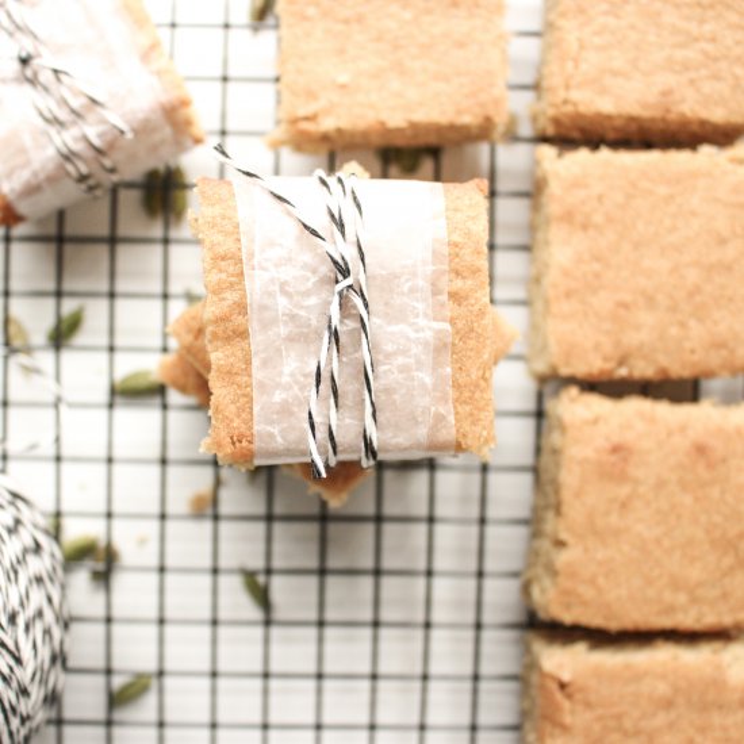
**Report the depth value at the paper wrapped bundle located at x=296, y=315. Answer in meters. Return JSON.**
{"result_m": 0.282}

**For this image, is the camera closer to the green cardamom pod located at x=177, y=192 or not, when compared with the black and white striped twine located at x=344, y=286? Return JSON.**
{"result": false}

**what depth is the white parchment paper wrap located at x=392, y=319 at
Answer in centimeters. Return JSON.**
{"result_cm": 28.4}

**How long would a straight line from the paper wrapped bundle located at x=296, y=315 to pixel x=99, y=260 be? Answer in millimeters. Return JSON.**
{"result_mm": 78}

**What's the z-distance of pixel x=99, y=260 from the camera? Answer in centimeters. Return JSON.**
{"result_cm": 33.9}

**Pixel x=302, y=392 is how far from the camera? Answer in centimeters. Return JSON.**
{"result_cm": 28.4}

